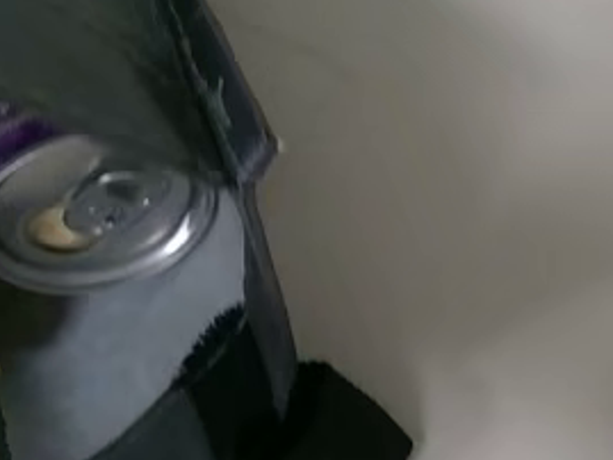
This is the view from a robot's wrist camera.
The z-distance from the camera to point [87, 228] is 0.213 meters.
Along the camera's viewing axis, point [301, 226] is 0.221 meters out.
Measured from the camera, point [607, 165] is 0.188 meters away.
